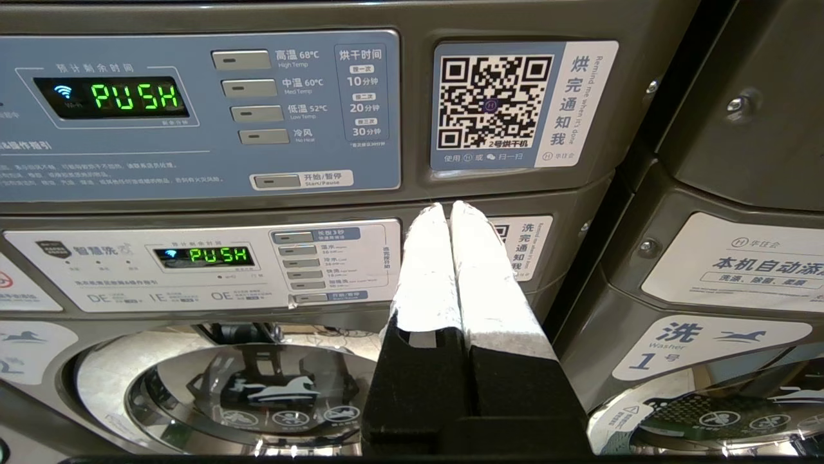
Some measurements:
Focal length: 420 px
Q: Tell me the distance from the camera to the QR sticker. Report lengths in centimetres. Leave out the unit.
A: 24.0
Q: What's the length of the vector from the green PUSH display to the chrome door? Report lengths in centimetres. Leave out the unit.
A: 42.5
Q: For this image, determine the depth of the chrome door. Report lengths in centimetres. Leave out the unit.
A: 53.6
Q: Along its longest axis, how long is the green PUSH display? Report lengths in centimetres. Leave out the unit.
A: 6.8
